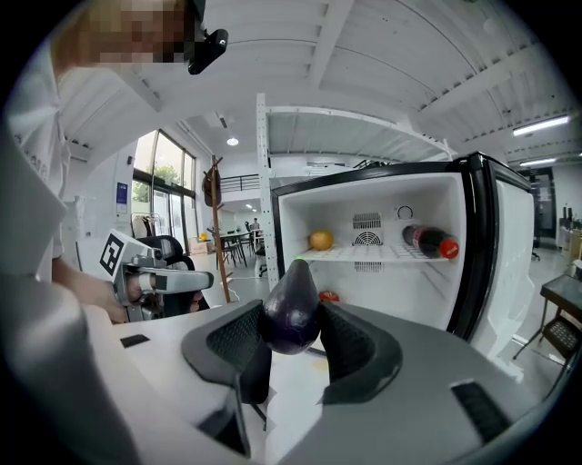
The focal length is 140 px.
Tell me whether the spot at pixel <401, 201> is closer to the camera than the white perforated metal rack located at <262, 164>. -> yes
